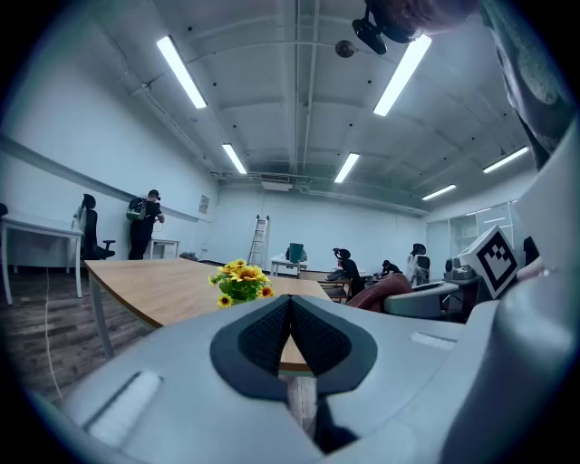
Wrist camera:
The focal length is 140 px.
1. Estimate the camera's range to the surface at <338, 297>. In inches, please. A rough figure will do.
63 inches
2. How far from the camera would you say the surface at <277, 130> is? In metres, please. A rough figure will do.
2.81 metres
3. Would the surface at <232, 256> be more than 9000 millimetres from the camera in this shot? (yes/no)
No
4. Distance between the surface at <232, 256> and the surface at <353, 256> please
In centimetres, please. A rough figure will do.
416 centimetres
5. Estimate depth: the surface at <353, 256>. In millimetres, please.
4382 millimetres
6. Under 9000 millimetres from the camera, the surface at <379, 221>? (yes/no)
Yes
